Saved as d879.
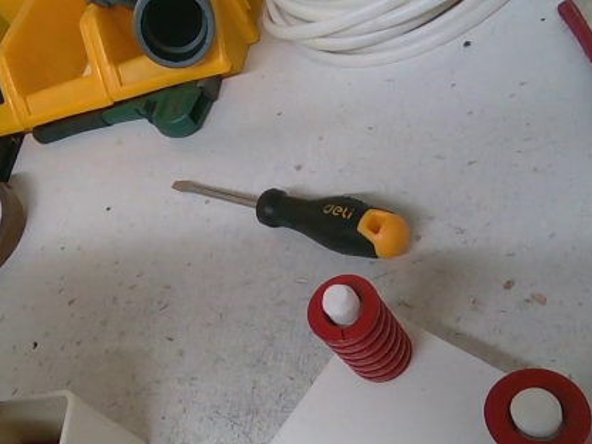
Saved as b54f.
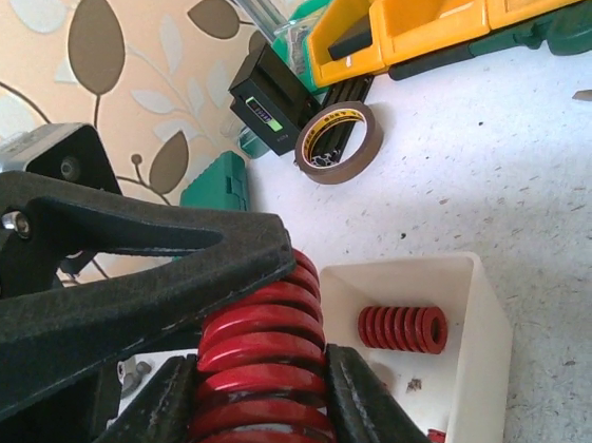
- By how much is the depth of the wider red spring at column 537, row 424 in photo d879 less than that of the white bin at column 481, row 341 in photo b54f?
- 35 mm.
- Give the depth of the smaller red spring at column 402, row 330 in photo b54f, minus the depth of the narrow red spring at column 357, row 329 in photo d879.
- 50 mm.
